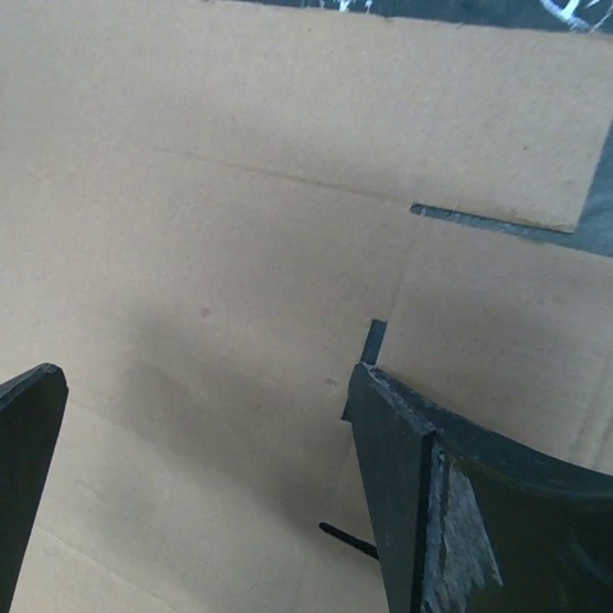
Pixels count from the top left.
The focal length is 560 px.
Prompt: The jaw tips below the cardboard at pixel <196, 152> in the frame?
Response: yes

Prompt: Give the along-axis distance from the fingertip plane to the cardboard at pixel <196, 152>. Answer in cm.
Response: 7

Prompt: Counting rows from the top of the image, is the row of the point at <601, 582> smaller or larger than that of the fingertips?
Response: larger

